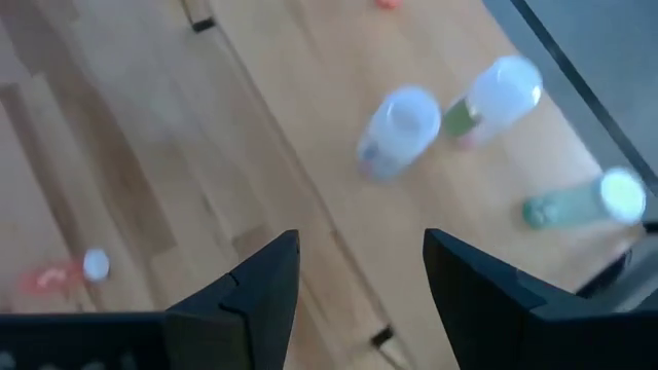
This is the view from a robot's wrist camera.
Which side of the white cap at (622, 188) needs a block so the white-capped bottle at (401, 133) can't slide sideways into it, right or left, from the camera's view?
A: right B: left
Answer: B: left
If you rotated the image a full 360 degrees, which side of the white cap at (622, 188) would the white-capped bottle at (401, 133) be on, left or right?
A: right B: left
Answer: B: left
